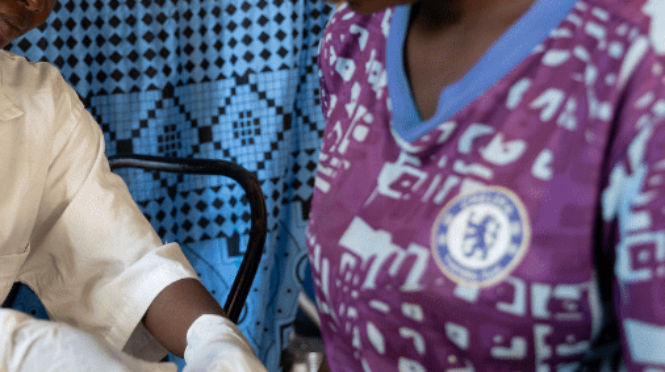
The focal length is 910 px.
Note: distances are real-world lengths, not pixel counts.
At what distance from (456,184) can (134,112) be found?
4.47 feet

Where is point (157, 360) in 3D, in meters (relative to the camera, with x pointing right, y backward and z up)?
(-0.26, -1.31, -0.25)

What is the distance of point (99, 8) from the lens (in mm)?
1908

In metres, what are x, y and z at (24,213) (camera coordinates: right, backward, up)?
(-0.45, -1.29, -0.04)

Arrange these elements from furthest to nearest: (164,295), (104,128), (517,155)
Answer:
(104,128) → (164,295) → (517,155)

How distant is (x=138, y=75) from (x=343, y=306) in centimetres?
125

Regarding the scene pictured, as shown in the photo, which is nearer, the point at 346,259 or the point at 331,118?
the point at 346,259

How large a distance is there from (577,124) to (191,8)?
1.46 meters

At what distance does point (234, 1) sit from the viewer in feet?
6.81

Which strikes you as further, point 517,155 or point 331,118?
point 331,118

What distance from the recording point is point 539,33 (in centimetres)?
76

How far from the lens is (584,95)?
713mm

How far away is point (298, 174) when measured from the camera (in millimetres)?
2259

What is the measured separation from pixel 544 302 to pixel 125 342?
75 centimetres

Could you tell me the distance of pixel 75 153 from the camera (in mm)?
1342

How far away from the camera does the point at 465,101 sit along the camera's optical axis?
2.57 ft

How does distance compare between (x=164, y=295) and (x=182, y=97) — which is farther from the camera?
(x=182, y=97)

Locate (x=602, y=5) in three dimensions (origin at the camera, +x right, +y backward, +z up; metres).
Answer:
(0.21, -0.72, 0.14)

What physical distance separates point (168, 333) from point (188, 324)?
1.4 inches

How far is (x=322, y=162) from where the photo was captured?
0.97m

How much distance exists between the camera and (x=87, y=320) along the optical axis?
1319 millimetres

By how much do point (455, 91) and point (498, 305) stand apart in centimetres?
19

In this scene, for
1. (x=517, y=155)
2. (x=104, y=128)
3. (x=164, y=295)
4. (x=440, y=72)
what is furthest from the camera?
(x=104, y=128)
